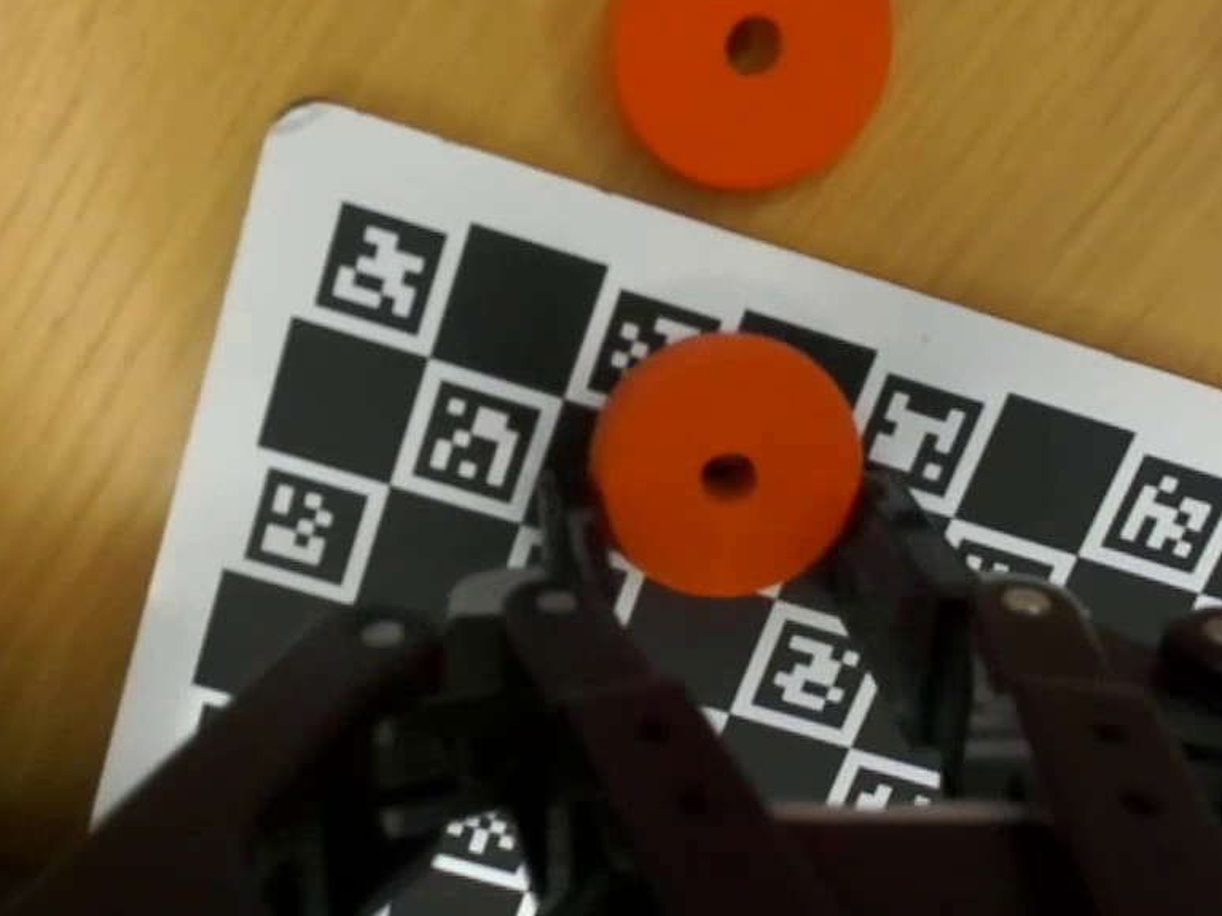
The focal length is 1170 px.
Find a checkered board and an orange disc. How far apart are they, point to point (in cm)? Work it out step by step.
Checkered board: pixel (461, 287), depth ≈ 16.2 cm
Orange disc: pixel (751, 0), depth ≈ 14.7 cm
Difference across the image ≈ 5.1 cm
Depth difference = 16.2 − 14.7 = 1.5 cm
Total distance = √(difference across the image² + depth difference²) = √(5.1² + 1.5²) = 5.3 cm
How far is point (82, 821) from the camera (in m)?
0.202
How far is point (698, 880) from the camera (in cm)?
7.9
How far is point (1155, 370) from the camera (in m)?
0.166
